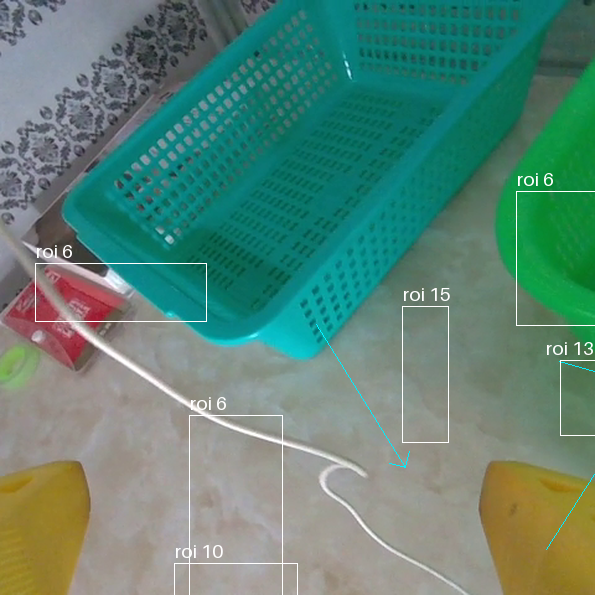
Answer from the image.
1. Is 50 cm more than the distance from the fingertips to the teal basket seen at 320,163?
yes
